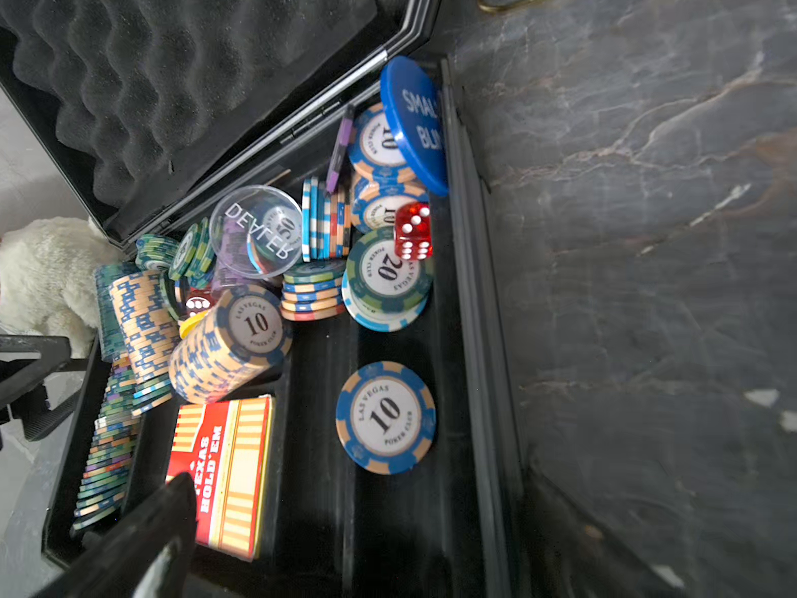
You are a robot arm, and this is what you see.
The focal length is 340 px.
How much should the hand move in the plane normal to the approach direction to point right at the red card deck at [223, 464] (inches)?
2.9 inches left, 2.5 inches down

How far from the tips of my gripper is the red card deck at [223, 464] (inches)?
4.5 inches

